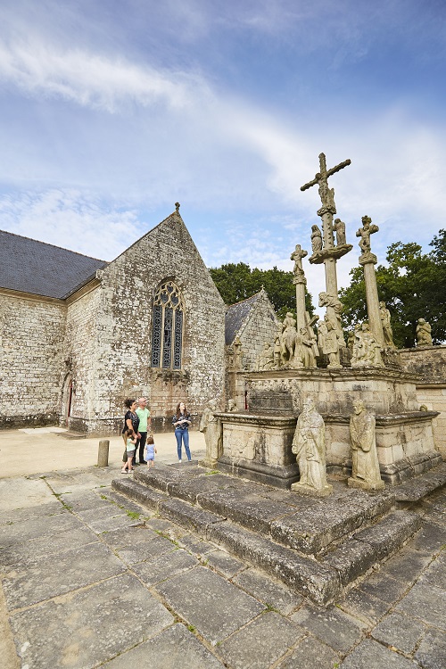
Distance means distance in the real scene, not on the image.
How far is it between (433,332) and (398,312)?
2952mm

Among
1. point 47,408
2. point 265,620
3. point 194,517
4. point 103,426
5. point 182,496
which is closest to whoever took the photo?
point 265,620

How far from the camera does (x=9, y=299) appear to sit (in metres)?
15.0

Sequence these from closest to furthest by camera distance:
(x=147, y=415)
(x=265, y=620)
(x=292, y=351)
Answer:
(x=265, y=620) < (x=292, y=351) < (x=147, y=415)

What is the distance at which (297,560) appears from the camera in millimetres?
2678

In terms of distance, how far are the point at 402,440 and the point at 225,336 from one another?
579 inches

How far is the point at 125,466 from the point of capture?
6.70m

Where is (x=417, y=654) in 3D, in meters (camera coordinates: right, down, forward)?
(1.14, 1.88, 1.90)

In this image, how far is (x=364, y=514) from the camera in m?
3.36

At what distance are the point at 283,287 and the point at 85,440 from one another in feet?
75.7

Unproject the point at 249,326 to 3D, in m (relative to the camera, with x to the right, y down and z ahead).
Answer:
(1.57, -0.51, 19.31)

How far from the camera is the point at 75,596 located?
2469 mm

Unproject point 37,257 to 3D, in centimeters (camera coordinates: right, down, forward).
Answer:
(-1034, -429, 1798)

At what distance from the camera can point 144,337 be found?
47.4ft

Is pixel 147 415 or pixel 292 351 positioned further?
pixel 147 415

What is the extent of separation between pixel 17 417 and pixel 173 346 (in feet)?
25.2

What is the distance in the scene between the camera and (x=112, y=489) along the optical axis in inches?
212

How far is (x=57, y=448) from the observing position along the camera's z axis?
990cm

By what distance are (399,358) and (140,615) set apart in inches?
238

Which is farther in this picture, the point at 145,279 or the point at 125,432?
the point at 145,279

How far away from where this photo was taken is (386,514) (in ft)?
12.3

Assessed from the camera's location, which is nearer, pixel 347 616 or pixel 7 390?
pixel 347 616

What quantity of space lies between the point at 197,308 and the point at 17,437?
9498 millimetres
